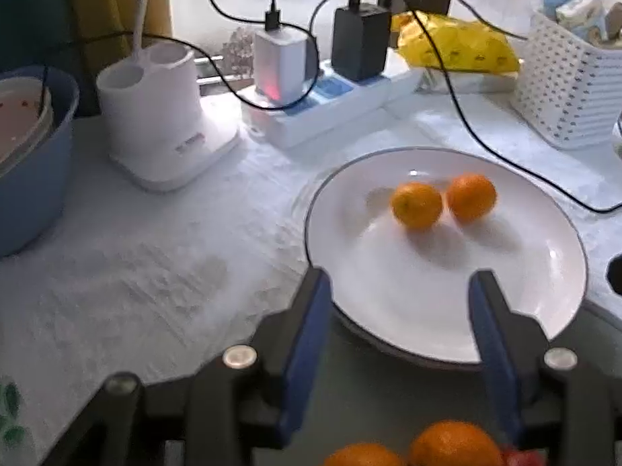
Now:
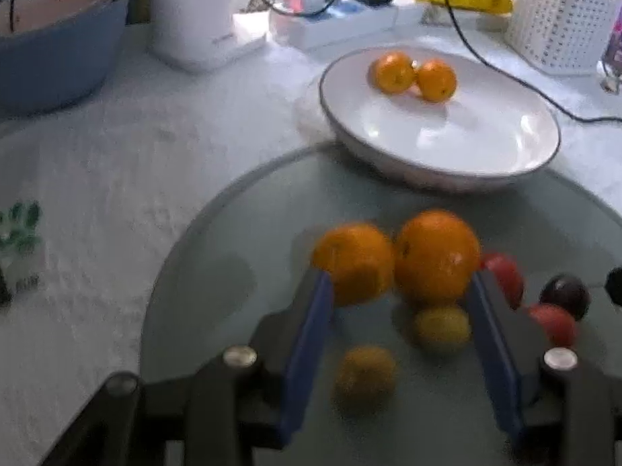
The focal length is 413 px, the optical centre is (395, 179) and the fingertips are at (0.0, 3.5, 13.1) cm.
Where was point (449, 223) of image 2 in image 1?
[468, 443]
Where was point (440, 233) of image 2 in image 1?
[458, 457]
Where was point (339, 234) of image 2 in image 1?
[346, 465]
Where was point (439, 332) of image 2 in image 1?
out of view
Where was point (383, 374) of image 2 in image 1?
out of view
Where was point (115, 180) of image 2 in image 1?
[89, 358]
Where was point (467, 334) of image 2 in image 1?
out of view
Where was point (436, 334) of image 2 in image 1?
out of view
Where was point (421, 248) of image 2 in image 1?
out of view
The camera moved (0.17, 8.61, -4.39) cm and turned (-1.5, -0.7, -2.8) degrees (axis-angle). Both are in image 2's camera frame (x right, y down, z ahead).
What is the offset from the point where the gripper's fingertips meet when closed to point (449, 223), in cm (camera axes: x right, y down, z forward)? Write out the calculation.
Match in image 1: (468, 443)
Lens distortion: too large to triangulate
Depth by eye ~ 18.9 cm
Right of the camera = (x - centre x) * depth / focal length = (449 - 395) * 18.9 / 413 = 2.5 cm
Down from the camera = (y - centre y) * depth / focal length = (223 - 179) * 18.9 / 413 = 2.0 cm
Offset = (right, down, depth) - fingertips = (2.5, 2.0, 18.9) - (0.0, 3.5, 13.1) = (2.5, -1.5, 5.8) cm
Between the fingers? no
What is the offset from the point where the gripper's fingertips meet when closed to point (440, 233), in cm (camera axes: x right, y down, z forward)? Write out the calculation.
Match in image 1: (458, 457)
Lens distortion: too large to triangulate
Depth by eye ~ 18.4 cm
Right of the camera = (x - centre x) * depth / focal length = (440 - 395) * 18.4 / 413 = 2.0 cm
Down from the camera = (y - centre y) * depth / focal length = (233 - 179) * 18.4 / 413 = 2.4 cm
Offset = (right, down, depth) - fingertips = (2.0, 2.4, 18.4) - (0.0, 3.5, 13.1) = (2.0, -1.1, 5.3) cm
Between the fingers? no
